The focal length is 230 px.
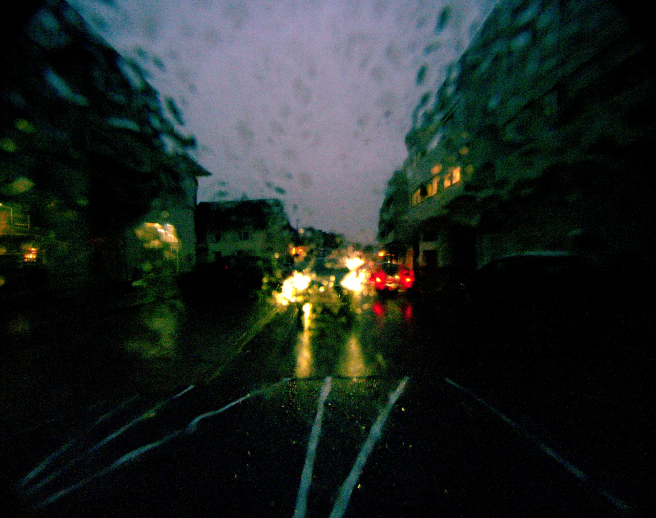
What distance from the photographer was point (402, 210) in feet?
79.7

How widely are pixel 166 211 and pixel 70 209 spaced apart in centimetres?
480

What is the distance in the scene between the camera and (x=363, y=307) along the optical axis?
7.91 metres

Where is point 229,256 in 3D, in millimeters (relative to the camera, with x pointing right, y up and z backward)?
(-12827, 719, -29748)

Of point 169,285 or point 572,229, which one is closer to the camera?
point 572,229

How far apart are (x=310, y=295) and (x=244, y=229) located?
25681mm

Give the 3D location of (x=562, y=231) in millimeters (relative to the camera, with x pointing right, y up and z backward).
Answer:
(7416, 964, -7309)

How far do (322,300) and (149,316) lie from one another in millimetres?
5023

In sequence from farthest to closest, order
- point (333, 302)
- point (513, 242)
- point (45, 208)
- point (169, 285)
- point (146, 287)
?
point (169, 285)
point (146, 287)
point (513, 242)
point (45, 208)
point (333, 302)

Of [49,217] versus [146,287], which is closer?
[49,217]

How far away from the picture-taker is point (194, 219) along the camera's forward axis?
14840mm

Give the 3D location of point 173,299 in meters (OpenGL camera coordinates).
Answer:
(-6.02, -1.46, -8.88)

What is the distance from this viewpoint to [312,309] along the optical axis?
20.5ft

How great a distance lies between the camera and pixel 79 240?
7803 mm

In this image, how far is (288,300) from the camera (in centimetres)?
956

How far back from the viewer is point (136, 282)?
10.2 m

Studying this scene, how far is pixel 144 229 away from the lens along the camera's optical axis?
35.1 feet

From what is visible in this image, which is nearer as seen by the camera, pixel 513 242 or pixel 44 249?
pixel 44 249

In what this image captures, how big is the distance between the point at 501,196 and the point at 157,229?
15695mm

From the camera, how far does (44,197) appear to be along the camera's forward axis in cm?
680

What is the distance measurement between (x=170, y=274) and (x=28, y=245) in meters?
6.01

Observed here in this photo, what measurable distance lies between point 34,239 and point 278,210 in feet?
89.2

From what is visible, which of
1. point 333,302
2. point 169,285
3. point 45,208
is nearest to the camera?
point 333,302
